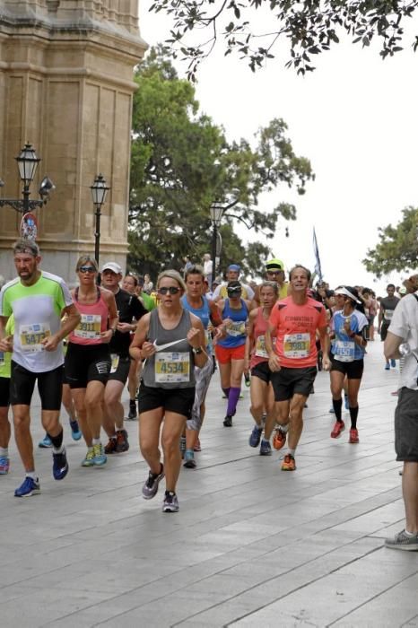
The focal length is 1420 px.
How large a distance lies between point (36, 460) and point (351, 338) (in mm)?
4159

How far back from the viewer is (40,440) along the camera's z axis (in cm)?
1434

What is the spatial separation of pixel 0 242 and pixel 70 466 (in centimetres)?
2528

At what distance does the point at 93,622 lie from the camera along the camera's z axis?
673 cm

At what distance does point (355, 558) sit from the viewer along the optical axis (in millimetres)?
8430

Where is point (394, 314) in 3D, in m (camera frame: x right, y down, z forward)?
(1.16, 0.00, 8.88)

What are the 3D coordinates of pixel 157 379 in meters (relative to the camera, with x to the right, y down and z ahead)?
(-0.37, 0.47, 10.30)

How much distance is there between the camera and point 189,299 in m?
13.2

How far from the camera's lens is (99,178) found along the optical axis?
3381cm

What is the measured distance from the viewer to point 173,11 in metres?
15.1

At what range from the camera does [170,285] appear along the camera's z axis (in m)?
10.3

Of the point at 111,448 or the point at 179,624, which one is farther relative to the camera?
the point at 111,448

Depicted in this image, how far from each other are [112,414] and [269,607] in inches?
254

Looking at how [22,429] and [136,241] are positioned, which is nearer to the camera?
[22,429]

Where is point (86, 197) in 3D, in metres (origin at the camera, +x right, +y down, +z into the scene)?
(-3.29, -3.12, 38.16)

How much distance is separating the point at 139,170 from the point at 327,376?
130 feet

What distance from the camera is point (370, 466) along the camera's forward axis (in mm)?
13141

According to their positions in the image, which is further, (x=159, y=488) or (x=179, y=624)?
(x=159, y=488)

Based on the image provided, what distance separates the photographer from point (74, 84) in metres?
37.8

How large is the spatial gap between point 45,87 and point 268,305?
24650mm

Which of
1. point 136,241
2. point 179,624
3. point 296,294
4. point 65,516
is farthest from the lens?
point 136,241

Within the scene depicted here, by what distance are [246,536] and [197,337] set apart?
1.83 meters

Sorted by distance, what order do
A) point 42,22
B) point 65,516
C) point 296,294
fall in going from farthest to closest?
point 42,22
point 296,294
point 65,516
